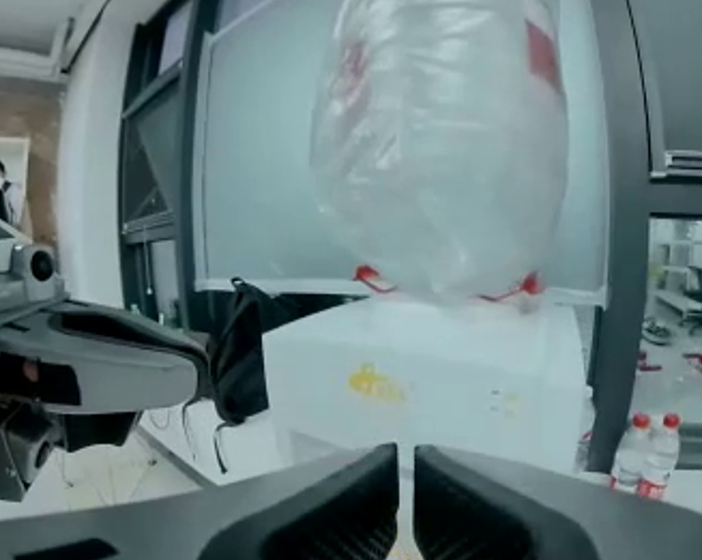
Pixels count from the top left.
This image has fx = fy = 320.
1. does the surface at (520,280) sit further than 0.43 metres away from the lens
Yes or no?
No.
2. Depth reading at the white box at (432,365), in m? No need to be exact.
0.23 metres.
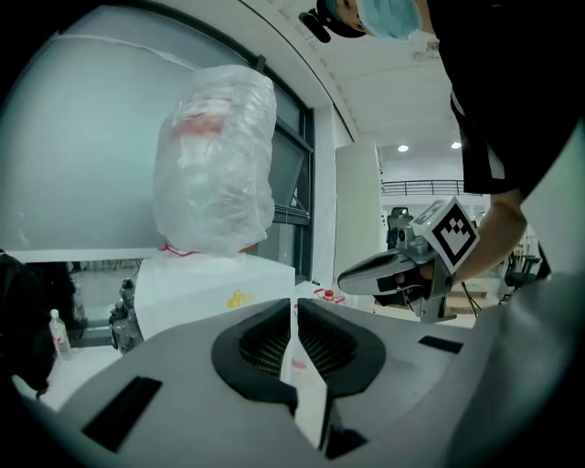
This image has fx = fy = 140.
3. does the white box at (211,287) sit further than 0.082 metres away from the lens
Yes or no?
Yes.
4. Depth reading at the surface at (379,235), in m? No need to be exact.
1.16 metres.
